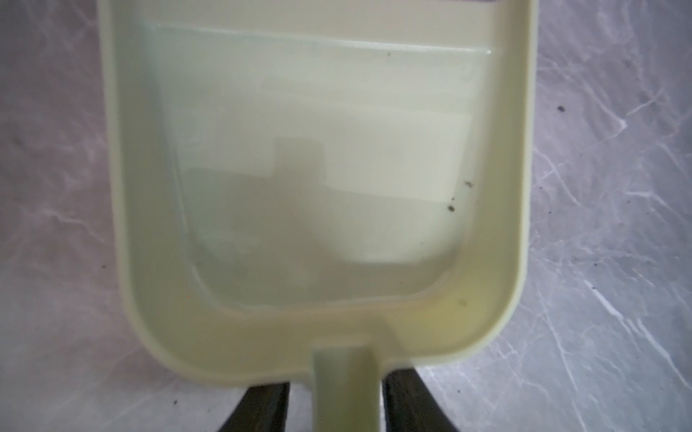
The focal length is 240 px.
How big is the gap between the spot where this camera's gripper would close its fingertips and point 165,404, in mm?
68

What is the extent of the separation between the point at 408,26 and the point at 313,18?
0.111ft

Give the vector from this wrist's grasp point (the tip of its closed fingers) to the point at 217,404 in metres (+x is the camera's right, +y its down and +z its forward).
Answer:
(-0.047, 0.022, 0.003)

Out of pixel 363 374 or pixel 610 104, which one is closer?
pixel 363 374

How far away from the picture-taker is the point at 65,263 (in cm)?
8.3

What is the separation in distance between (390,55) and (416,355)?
0.316 feet

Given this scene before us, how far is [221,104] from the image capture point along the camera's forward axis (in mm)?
83

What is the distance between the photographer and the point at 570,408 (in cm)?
12.3

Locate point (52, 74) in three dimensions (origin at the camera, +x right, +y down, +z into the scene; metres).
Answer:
(-0.088, -0.040, 0.075)

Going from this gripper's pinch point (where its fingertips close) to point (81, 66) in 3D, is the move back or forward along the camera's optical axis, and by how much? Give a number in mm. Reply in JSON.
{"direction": "back", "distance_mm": 18}

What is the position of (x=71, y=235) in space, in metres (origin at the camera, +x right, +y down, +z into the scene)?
(-0.090, 0.008, 0.082)

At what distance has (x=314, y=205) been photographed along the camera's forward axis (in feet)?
0.299

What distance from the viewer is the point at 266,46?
8.2cm

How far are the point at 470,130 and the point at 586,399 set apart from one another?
0.144m

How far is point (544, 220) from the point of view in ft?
0.347

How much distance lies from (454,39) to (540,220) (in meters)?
0.079

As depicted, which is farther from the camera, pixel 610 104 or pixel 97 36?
pixel 610 104

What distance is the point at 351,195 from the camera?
9.2cm

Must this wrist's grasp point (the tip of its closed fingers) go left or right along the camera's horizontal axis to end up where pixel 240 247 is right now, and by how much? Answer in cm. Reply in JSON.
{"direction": "left", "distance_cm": 3.5}

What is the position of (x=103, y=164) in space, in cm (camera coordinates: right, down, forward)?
(-7.7, -1.5, 8.0)

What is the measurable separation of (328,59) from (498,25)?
0.066 meters

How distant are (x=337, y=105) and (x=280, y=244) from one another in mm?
52

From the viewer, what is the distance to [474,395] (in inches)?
4.46

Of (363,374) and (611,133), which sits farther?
(611,133)

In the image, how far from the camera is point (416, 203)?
0.314 ft
